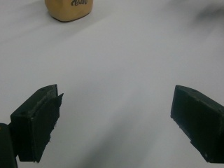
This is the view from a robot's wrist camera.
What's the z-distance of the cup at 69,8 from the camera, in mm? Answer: 244 mm
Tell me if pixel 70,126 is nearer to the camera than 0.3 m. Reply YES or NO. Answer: YES
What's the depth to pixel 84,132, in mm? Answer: 159 mm
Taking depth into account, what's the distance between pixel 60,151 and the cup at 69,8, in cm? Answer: 21.5 cm
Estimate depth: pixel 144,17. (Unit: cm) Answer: 30.9 cm
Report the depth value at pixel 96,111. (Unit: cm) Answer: 17.5 cm
